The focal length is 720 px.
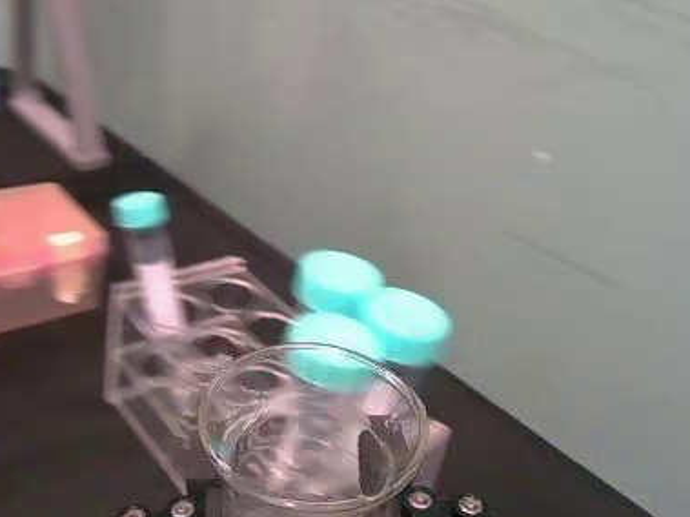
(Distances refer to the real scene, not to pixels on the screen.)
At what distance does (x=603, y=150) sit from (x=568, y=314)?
0.162 metres

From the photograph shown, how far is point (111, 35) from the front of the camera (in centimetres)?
116.4

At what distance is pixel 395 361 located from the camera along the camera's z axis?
0.278 m

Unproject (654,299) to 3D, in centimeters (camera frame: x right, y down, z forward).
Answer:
(26.3, 3.4, 64.7)

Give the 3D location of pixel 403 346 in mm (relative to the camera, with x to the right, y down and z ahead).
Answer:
(21, 33, 275)

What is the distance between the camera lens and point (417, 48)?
74.3cm

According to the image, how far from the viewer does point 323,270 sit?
11.96 inches

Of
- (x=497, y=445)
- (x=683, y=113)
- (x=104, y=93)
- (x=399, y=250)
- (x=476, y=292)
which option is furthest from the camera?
(x=104, y=93)

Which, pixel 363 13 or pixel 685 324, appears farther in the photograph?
pixel 363 13

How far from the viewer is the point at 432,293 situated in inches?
32.26

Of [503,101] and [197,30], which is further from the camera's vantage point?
[197,30]

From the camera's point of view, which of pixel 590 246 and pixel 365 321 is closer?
pixel 365 321

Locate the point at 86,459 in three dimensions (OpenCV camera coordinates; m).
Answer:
(-0.125, 0.098, 0.343)

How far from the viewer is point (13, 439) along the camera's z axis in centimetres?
34.2

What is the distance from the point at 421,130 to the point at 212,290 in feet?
1.440

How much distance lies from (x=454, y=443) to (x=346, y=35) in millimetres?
531

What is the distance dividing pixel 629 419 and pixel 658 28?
34.9cm

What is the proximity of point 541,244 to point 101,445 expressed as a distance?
48.1cm

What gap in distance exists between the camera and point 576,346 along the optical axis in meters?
0.713

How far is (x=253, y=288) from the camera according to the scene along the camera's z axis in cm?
38.5

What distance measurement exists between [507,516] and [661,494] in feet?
1.289

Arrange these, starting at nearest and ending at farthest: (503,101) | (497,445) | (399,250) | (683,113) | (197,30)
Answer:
1. (497,445)
2. (683,113)
3. (503,101)
4. (399,250)
5. (197,30)

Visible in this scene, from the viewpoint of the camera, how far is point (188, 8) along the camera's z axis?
0.993 meters
